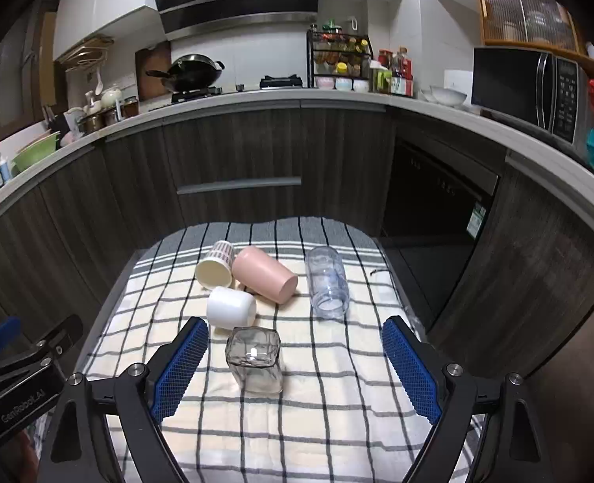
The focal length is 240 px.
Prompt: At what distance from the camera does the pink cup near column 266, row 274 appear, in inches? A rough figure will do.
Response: 16

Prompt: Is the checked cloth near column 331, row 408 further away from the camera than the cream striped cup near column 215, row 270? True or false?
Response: false

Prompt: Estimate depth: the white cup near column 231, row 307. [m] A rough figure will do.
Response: 0.35

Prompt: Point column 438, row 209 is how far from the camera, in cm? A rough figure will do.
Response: 67

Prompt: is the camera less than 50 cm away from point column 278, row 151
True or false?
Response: false

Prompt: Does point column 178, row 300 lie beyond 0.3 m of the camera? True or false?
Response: true

